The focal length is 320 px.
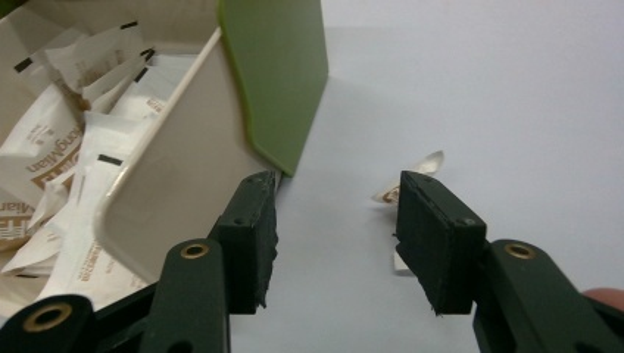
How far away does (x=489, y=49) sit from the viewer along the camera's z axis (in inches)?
11.02

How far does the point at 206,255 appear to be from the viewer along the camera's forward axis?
0.07 meters

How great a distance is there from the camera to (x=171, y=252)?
0.07m

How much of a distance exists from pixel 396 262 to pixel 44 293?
16.1 cm

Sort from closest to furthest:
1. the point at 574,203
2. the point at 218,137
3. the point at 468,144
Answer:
the point at 218,137, the point at 574,203, the point at 468,144

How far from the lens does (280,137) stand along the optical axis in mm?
192

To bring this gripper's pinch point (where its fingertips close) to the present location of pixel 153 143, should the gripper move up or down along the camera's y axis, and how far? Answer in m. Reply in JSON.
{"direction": "up", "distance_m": 0.018}

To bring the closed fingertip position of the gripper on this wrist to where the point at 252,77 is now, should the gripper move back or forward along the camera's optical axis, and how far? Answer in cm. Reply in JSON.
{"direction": "forward", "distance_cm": 3.7}

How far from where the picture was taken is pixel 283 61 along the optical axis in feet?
0.60

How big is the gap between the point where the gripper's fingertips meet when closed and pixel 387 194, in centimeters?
7.9

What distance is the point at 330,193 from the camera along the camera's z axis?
0.694 feet

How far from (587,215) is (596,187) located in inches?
0.87

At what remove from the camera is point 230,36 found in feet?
0.42

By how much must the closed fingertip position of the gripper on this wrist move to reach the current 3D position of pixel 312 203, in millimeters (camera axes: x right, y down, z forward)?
(-8, 9, 97)

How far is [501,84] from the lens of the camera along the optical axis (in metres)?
0.25

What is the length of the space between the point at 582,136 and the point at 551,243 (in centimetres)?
8.9

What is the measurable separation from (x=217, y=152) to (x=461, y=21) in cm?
29.8

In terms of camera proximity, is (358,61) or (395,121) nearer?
(395,121)

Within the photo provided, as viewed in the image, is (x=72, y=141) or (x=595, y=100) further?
(x=595, y=100)

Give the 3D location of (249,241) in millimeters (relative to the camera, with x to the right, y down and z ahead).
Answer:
(-14, 15, 73)

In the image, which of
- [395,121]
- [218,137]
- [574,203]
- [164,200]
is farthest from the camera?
[395,121]

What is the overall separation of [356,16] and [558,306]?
35.7 centimetres

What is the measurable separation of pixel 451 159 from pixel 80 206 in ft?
0.69

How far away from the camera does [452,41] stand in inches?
11.59

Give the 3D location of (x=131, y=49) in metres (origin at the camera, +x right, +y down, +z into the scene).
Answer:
(-0.105, -0.076, 0.187)

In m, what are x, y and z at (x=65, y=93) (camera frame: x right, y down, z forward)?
(-0.145, -0.050, 0.187)

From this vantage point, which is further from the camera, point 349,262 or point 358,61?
point 358,61
